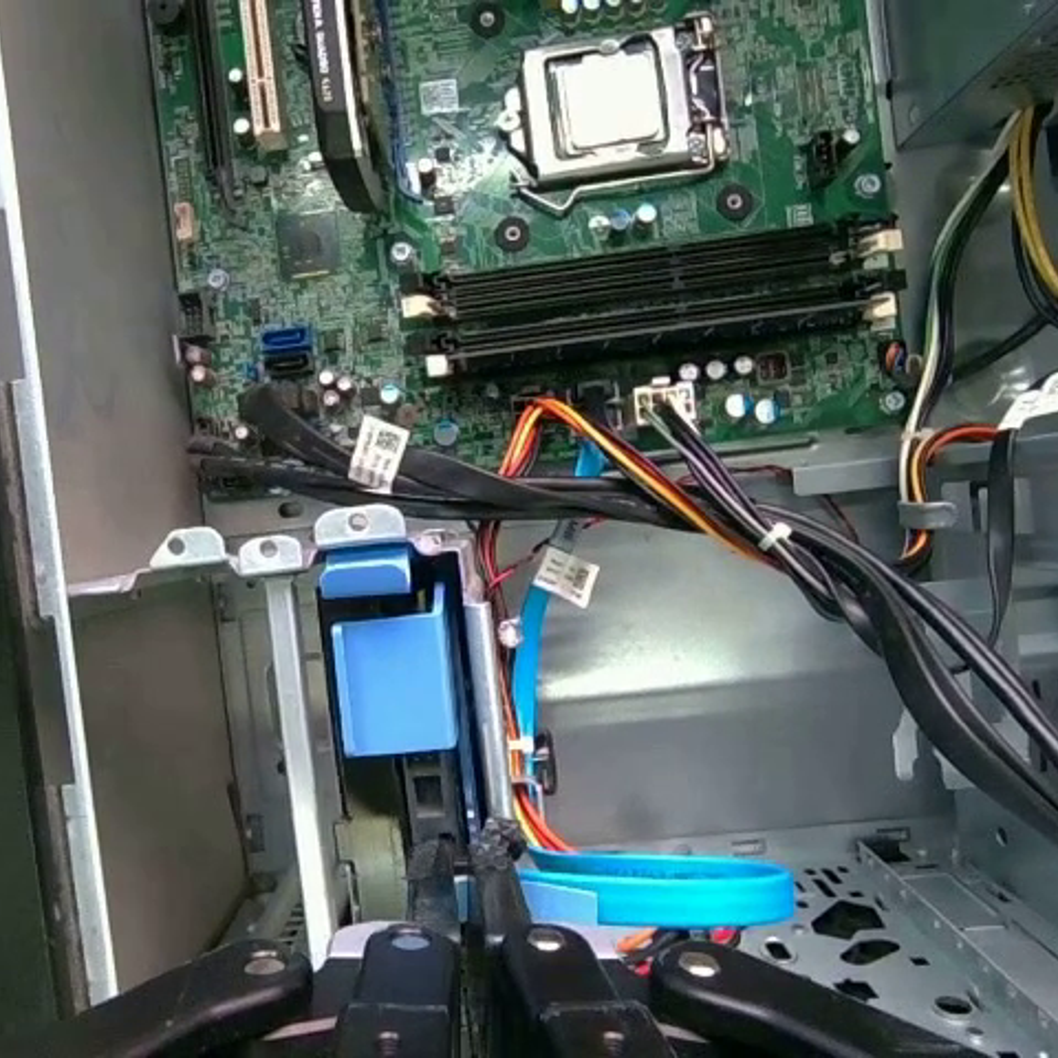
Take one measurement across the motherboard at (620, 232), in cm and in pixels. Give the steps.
Physical size ≈ 24.1 cm
Endpoints: (173, 232), (898, 232)
Size in the image = 898 − 173 = 725 px
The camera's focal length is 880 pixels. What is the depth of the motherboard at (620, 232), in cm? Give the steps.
Depth = focal length × physical size / size in the image = 880 × 24.1 / 725 = 29.3 cm
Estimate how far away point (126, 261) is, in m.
0.269
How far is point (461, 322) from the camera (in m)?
0.295
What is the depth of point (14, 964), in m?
0.157
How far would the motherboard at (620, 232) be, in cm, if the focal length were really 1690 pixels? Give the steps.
Depth = focal length × physical size / size in the image = 1690 × 24.1 / 725 = 56.2 cm
